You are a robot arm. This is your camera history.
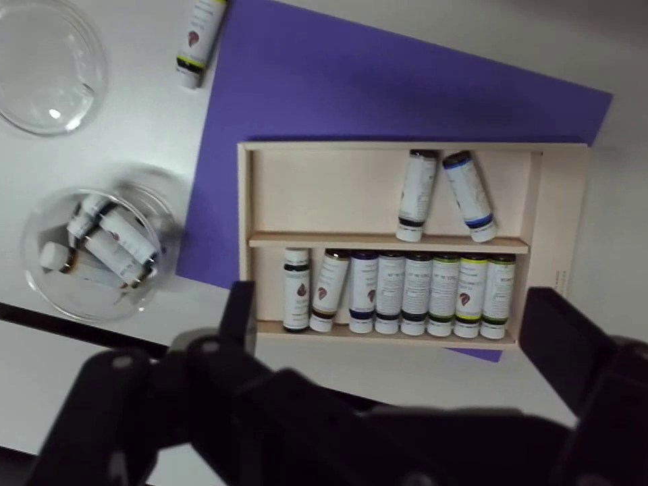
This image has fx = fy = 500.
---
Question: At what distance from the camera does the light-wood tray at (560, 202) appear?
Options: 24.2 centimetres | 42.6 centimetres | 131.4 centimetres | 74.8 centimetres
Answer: 42.6 centimetres

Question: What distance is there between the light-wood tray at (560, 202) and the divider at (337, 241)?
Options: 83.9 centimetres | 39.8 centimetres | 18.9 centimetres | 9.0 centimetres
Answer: 18.9 centimetres

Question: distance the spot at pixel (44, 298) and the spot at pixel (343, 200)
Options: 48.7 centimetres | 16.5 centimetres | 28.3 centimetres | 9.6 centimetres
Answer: 28.3 centimetres

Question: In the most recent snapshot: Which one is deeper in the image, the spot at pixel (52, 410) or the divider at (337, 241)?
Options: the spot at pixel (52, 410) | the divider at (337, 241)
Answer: the spot at pixel (52, 410)

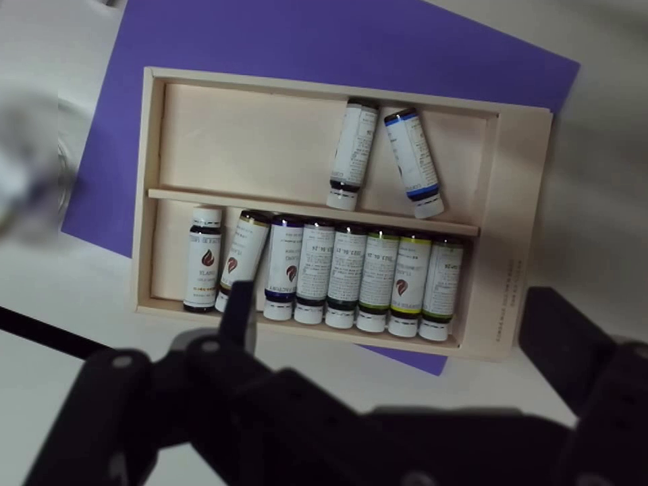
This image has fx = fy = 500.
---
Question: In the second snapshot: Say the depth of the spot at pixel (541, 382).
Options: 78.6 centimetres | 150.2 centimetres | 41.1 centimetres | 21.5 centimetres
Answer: 41.1 centimetres

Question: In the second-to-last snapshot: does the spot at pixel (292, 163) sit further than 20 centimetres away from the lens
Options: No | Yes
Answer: Yes

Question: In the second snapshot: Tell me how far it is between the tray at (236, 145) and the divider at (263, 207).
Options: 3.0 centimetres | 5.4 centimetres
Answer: 5.4 centimetres

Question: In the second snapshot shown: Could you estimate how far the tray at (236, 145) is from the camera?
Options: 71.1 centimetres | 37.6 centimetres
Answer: 37.6 centimetres

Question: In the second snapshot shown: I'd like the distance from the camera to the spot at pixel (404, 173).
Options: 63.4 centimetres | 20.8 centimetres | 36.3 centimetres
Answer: 36.3 centimetres

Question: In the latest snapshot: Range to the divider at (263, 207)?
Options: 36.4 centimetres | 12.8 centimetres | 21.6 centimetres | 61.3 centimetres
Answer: 36.4 centimetres

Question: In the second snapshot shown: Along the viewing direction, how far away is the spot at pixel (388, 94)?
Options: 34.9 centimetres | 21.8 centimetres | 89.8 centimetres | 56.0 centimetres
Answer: 34.9 centimetres

